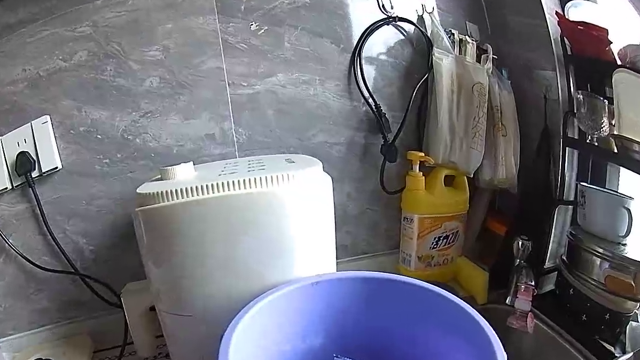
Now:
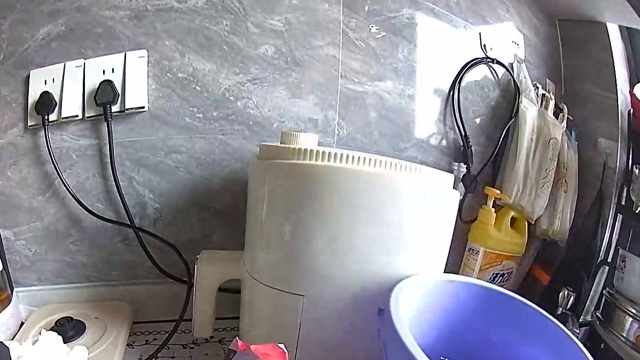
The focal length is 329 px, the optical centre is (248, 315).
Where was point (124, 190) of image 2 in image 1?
[61, 242]
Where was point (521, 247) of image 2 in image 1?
[464, 204]
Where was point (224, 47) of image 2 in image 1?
[114, 92]
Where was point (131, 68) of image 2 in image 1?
[39, 135]
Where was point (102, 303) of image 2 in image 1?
[68, 339]
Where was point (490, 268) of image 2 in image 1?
[429, 234]
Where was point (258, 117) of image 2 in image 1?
[158, 148]
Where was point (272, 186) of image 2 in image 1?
[143, 229]
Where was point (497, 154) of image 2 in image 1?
[416, 115]
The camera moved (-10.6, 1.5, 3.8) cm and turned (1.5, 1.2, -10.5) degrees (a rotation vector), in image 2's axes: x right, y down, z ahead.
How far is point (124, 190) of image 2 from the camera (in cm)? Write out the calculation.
Same point in image 1: (61, 242)
Lens distortion: too large to triangulate
Depth by eye ≈ 40.4 cm
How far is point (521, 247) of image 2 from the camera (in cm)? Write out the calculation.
Same point in image 1: (464, 204)
Lens distortion: too large to triangulate
Depth by eye ≈ 44.5 cm
